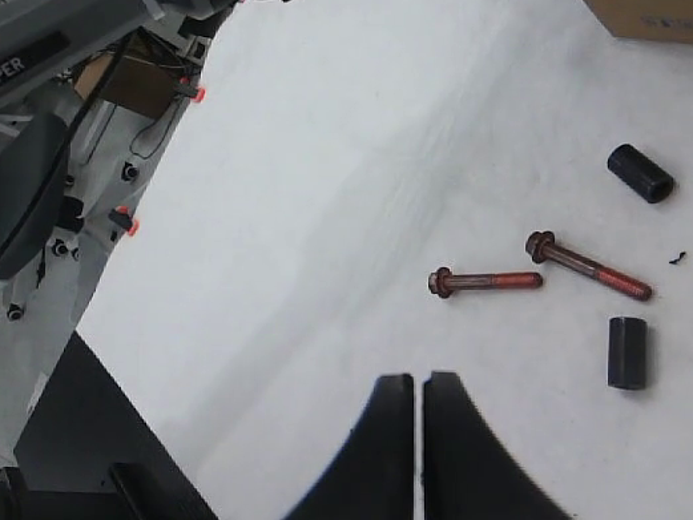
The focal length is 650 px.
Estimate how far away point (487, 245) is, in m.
0.411
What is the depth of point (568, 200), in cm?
38.4
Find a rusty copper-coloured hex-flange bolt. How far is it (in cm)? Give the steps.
Position in the image: (543, 248)
Edge pixels: (527, 241), (649, 286)
Apparent size = √((649 - 527)² + (286 - 241)²) = 130 px
Actual size ≈ 7.1 cm
Distance = focal length × actual size / apparent size = 650 × 7.1 / 130 = 35.5 cm
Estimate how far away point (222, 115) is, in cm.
67.8
